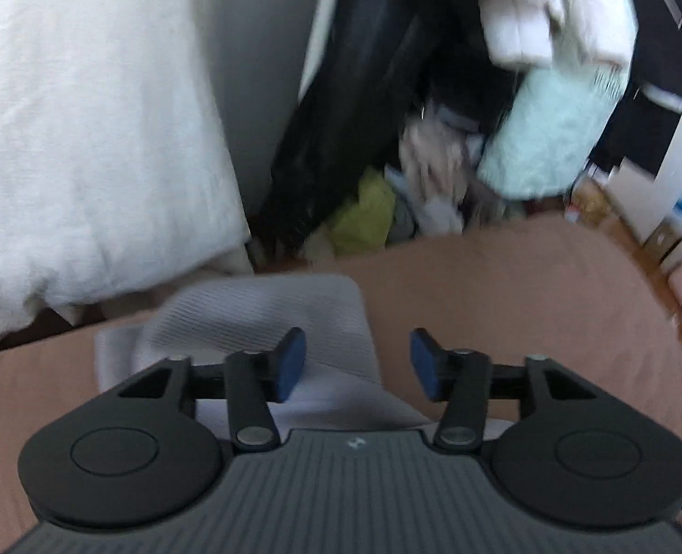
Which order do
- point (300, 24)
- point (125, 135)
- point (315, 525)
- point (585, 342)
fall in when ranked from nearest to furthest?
point (315, 525) → point (125, 135) → point (585, 342) → point (300, 24)

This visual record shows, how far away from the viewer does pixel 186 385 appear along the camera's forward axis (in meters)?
0.084

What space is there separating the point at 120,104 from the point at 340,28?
25.5 centimetres

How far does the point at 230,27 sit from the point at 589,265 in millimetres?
548

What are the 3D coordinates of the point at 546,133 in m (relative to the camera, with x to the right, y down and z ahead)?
(0.339, -0.235, 0.466)

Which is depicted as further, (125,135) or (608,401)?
(125,135)

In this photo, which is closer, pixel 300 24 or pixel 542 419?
pixel 542 419

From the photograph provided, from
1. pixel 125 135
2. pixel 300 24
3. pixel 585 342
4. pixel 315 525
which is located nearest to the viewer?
pixel 315 525

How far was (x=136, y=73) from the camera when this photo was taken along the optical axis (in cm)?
19.5

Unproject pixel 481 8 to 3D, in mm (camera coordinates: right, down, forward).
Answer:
(149, -286, 264)

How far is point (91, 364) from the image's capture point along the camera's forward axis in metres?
0.184

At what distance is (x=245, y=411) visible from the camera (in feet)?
0.238

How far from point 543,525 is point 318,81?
1.485 ft

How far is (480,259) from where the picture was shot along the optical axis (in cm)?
31.4

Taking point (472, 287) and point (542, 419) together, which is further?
point (472, 287)

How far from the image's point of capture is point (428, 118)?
20.91 inches

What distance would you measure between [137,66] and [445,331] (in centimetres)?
31.4

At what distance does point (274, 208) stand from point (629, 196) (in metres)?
2.563

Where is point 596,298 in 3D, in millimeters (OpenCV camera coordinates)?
(304, 29, 331)

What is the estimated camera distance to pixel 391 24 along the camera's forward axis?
30.1 cm

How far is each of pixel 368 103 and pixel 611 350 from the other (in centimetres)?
40.7

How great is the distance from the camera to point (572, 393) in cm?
7.5

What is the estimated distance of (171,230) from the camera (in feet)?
0.965
